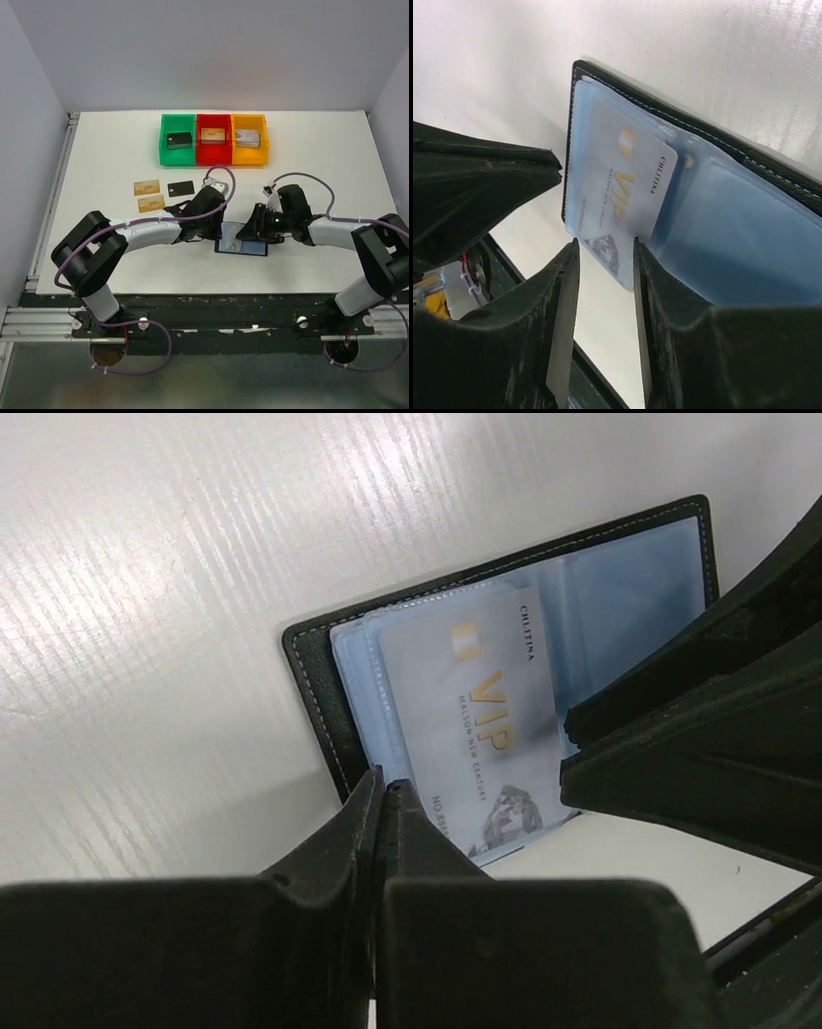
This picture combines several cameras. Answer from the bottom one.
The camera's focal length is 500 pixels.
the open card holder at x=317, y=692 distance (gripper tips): 3.8cm.
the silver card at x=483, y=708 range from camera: 16.5cm.
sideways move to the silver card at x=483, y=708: 2.9cm to the right.
